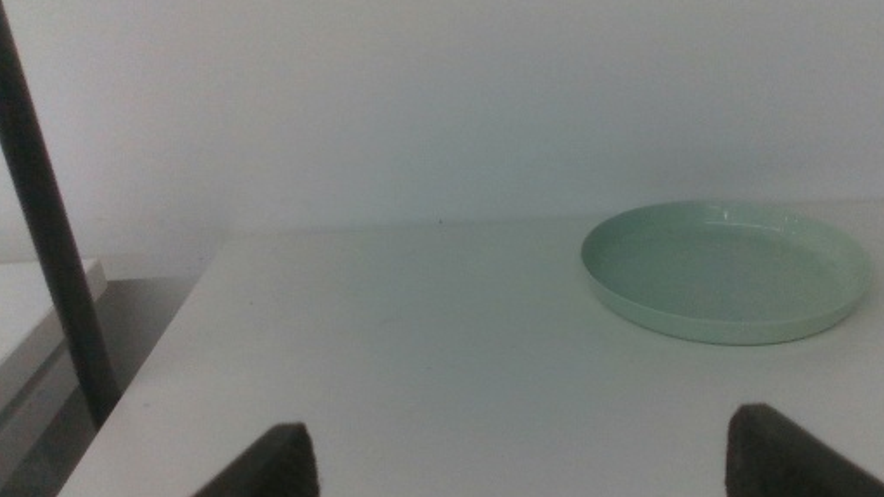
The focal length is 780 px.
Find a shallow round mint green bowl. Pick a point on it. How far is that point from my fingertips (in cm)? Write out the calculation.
Where the fingertips would meet: pixel (527, 475), depth ≈ 11.9 cm
Shallow round mint green bowl: pixel (727, 272), depth ≈ 54.6 cm
Forward = object depth − fingertip depth = 54.6 − 11.9 = 42.7 cm
Right of the fingertips ≈ 15.3 cm
Down from the fingertips ≈ -3.0 cm
Distance = √(forward² + right² + down²) = √(42.7² + 15.3² + (-3.0)²) = 45.5 cm
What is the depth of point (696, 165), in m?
0.646
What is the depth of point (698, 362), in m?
0.454
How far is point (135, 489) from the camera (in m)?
0.382
